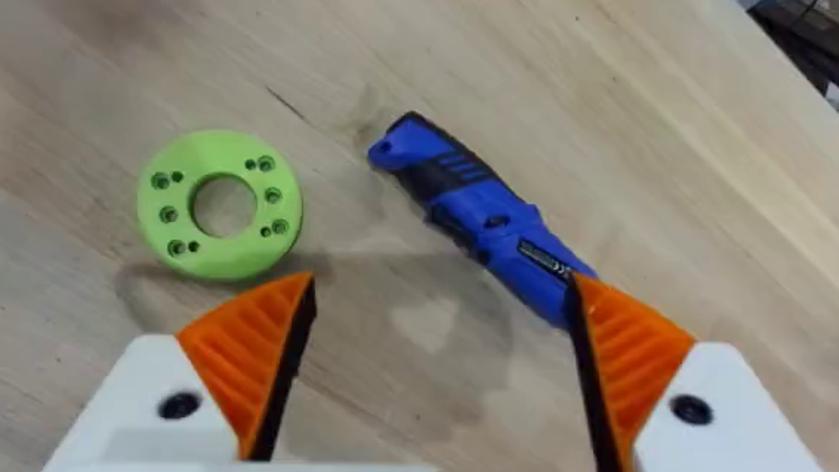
[INFO] the green disc - width (centimeters): 8.7
[INFO] depth at the green disc (centimeters): 31.8
[INFO] the screwdriver depth estimate (centimeters): 32.3
